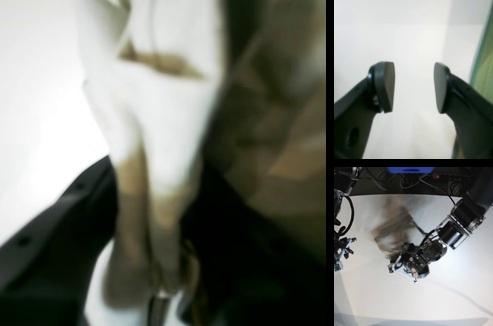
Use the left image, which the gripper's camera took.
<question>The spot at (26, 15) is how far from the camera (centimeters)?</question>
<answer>Approx. 11.0 centimeters.</answer>
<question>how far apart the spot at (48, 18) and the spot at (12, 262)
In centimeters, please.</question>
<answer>Approx. 10.5 centimeters.</answer>
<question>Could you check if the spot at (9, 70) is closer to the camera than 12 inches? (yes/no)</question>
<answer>Yes.</answer>
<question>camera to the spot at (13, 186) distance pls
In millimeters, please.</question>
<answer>Approx. 152 millimeters.</answer>
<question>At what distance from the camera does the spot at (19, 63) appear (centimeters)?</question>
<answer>Approx. 11.9 centimeters.</answer>
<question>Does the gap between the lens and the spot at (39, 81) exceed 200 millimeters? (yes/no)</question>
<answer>No.</answer>
